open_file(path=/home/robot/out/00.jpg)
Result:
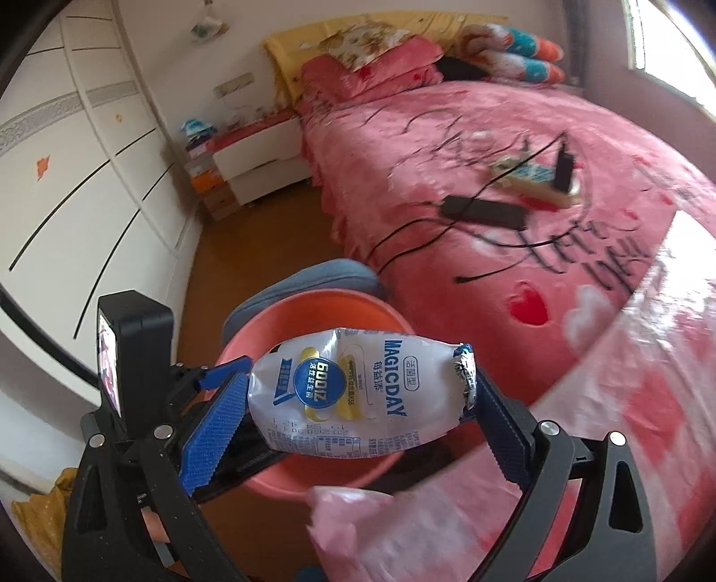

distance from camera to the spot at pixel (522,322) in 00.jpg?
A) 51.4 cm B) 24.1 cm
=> B) 24.1 cm
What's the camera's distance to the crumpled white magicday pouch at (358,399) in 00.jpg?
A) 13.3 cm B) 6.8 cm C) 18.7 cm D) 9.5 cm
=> D) 9.5 cm
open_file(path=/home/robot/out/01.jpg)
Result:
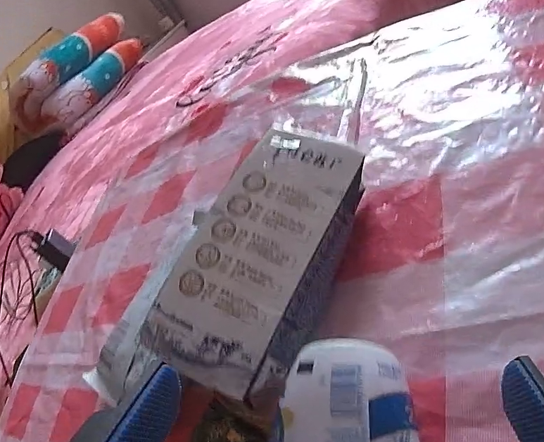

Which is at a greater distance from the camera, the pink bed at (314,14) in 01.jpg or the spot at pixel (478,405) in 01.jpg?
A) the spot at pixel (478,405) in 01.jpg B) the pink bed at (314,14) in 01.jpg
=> B) the pink bed at (314,14) in 01.jpg
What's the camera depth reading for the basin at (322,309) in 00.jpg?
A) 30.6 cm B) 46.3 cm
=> A) 30.6 cm
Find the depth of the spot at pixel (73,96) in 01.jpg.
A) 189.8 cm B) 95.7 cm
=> A) 189.8 cm
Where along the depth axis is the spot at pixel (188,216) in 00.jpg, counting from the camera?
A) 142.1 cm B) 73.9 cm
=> A) 142.1 cm
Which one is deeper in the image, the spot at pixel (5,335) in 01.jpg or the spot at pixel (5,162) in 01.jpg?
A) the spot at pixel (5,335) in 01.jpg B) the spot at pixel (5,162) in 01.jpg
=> B) the spot at pixel (5,162) in 01.jpg
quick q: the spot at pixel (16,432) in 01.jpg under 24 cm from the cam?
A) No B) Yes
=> A) No
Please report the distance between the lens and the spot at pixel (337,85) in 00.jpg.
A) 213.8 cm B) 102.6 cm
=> B) 102.6 cm
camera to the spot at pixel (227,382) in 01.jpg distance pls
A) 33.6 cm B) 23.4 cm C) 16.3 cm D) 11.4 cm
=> C) 16.3 cm
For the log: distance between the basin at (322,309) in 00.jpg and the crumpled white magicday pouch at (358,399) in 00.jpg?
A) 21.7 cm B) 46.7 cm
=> A) 21.7 cm
